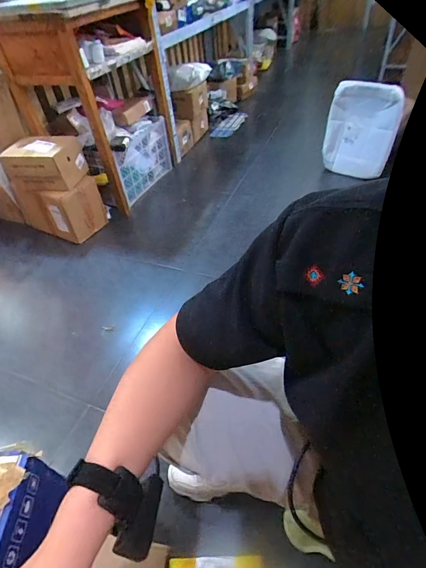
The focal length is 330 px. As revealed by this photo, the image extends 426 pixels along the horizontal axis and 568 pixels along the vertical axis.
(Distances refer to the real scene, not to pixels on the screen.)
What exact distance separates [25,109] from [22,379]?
1143 millimetres

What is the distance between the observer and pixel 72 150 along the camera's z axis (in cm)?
149.5

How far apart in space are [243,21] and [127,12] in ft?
3.201

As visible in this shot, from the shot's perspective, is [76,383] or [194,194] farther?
[194,194]

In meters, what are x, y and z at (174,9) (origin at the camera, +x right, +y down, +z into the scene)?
(-0.169, -1.209, 1.469)

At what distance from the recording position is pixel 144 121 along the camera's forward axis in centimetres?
165.4

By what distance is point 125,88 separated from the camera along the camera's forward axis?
6.015 ft

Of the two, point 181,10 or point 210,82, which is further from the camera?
point 210,82

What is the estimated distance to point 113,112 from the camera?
1.536m

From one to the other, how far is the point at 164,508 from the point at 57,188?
132.4cm

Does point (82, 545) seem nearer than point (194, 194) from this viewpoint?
Yes

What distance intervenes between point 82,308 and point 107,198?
657 mm

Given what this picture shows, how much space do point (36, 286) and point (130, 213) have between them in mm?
621

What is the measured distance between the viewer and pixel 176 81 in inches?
68.21

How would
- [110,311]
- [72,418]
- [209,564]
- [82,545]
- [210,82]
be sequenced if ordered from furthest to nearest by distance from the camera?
[210,82] > [110,311] > [72,418] > [209,564] > [82,545]

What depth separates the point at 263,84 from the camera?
244.2 cm

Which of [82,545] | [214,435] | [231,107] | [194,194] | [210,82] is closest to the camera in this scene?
[82,545]

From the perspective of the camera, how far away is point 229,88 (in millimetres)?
2140

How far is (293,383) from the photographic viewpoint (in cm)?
43.4

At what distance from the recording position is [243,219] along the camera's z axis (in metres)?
1.571

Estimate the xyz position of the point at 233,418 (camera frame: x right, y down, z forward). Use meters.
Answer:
(0.028, 0.182, 0.453)

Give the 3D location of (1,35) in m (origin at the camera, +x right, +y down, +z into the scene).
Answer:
(-0.812, -0.953, 1.281)

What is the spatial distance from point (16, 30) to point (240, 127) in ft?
4.606
